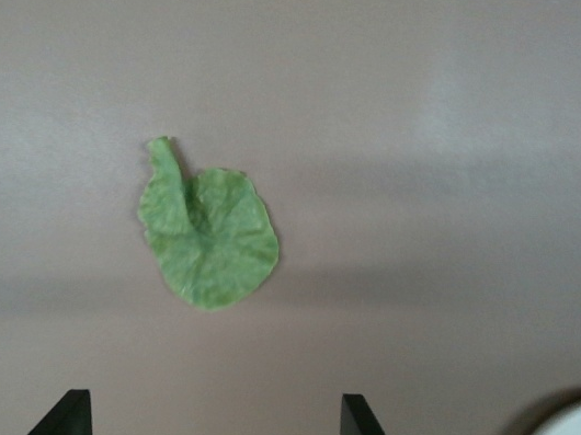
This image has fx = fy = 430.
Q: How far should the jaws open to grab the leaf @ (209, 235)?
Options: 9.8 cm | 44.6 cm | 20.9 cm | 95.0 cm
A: 9.8 cm
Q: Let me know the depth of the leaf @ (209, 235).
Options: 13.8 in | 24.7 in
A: 13.8 in
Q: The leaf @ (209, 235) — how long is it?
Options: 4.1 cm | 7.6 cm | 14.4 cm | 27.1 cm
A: 14.4 cm
